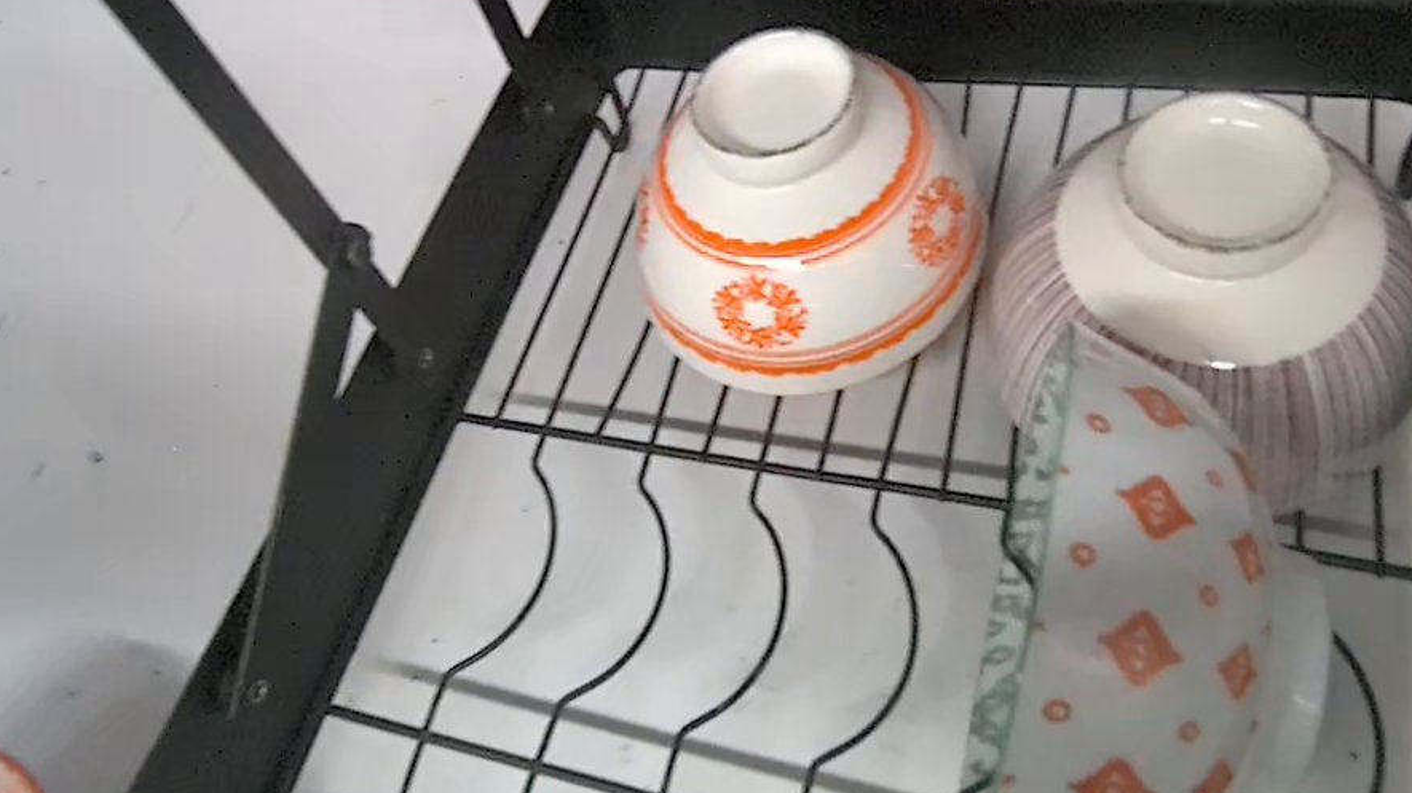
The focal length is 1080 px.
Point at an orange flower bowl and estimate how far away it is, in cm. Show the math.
Pixel: (806, 216)
Edge pixels: (733, 386), (887, 63)
Size in the image = sqrt((887 - 733)^2 + (386 - 63)^2) = 358 px
Physical size: about 9.6 cm
Distance from the camera = focal length * physical size / size in the image = 1080 * 9.6 / 358 = 29.0 cm
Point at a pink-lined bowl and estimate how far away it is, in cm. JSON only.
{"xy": [1218, 284], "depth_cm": 24.6}
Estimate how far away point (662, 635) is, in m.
0.308
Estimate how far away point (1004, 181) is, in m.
0.350
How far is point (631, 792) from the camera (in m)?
0.282
